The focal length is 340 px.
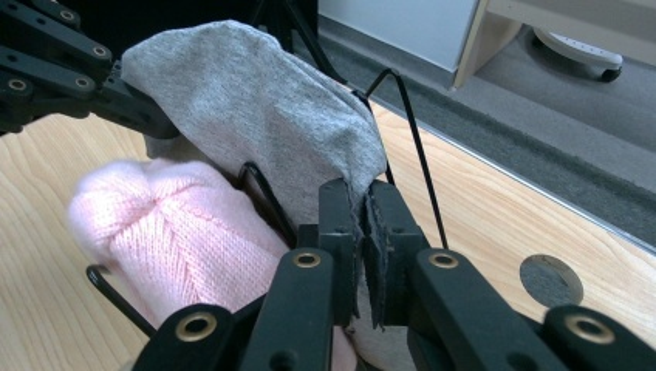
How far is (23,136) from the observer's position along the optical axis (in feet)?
1.318

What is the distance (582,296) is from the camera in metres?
0.275

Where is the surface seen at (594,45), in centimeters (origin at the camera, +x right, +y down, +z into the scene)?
(80.3, -42.2, 99.7)

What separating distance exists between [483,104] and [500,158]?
0.945 feet

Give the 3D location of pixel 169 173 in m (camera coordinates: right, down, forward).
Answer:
(-0.055, -0.004, 0.117)

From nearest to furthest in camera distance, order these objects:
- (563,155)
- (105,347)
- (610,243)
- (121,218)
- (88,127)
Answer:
(121,218) → (105,347) → (610,243) → (88,127) → (563,155)

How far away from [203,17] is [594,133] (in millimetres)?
1656

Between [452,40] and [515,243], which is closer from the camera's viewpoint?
[515,243]

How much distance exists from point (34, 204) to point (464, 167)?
449mm

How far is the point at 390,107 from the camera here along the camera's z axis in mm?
1312

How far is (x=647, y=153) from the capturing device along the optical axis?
113.7 cm

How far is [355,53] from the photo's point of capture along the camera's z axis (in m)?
1.600

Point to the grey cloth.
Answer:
(265, 108)

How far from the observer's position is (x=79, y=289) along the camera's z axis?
0.932 ft

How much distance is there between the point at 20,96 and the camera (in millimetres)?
128

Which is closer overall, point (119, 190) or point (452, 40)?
point (119, 190)

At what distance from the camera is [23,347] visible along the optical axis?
25.8 centimetres

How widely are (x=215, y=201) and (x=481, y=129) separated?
1.294 metres
